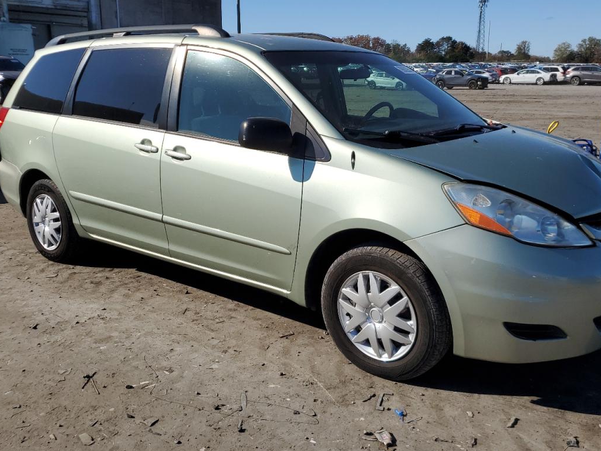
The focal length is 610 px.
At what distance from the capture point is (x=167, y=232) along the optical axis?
4.15 m

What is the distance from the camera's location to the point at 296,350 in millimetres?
3664

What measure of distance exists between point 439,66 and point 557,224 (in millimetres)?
62293

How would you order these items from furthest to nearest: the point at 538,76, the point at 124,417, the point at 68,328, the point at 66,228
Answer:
1. the point at 538,76
2. the point at 66,228
3. the point at 68,328
4. the point at 124,417

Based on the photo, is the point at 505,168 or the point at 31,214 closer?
the point at 505,168

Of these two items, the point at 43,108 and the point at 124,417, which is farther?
the point at 43,108

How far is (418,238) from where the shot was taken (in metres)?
2.96

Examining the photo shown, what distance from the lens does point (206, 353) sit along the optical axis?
11.9 feet

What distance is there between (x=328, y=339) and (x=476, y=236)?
1338 mm

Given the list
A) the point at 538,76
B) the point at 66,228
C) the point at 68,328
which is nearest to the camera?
the point at 68,328

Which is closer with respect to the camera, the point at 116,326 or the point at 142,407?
the point at 142,407

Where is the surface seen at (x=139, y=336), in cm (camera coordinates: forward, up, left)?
(386, -69, 100)

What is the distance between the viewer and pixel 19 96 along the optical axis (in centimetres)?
533

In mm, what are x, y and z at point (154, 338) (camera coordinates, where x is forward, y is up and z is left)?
(3832, -698, 900)

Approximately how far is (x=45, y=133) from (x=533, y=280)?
3.87m

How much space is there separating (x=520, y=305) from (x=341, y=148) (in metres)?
1.22

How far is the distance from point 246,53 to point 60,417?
7.54 ft

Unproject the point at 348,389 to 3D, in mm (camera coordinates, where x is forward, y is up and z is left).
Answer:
(3224, -858, -252)

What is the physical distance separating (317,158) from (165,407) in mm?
1508

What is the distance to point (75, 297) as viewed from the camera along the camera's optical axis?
451cm

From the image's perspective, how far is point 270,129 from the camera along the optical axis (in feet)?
11.0

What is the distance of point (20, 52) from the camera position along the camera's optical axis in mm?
36145

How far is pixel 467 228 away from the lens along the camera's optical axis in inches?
113
